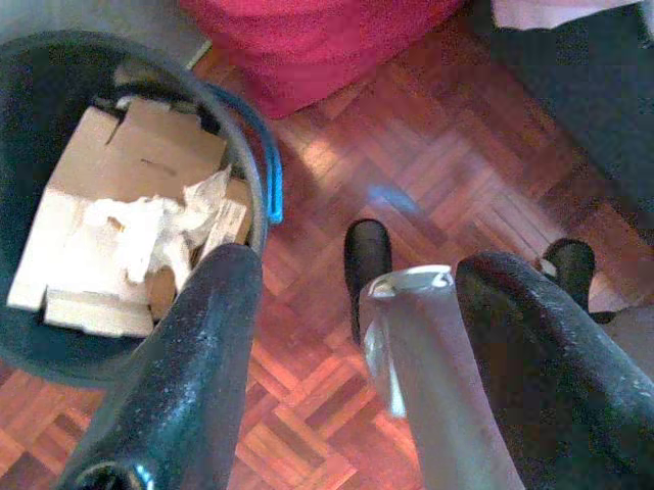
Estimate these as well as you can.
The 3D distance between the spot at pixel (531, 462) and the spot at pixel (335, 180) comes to 0.57 m.
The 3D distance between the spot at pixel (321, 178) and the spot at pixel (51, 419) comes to 0.59 m.
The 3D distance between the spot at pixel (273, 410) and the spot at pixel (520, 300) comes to 0.65 m.
